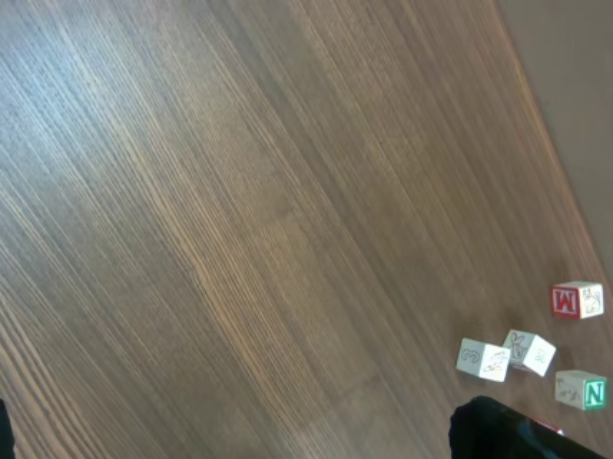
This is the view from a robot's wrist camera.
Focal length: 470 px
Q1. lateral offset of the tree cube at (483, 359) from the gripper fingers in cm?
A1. 21.4 right

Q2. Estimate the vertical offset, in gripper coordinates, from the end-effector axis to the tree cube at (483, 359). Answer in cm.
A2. 18.8 down

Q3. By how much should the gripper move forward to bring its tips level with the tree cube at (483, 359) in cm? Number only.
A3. 25.8

